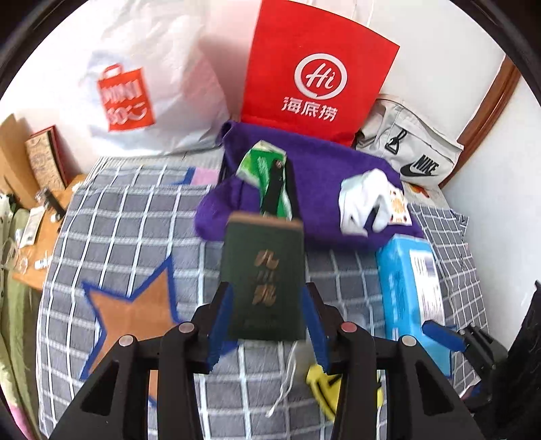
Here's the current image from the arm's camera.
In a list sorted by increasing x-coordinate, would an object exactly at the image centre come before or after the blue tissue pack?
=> before
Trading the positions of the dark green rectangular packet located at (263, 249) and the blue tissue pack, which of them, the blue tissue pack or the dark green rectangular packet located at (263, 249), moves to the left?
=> the blue tissue pack
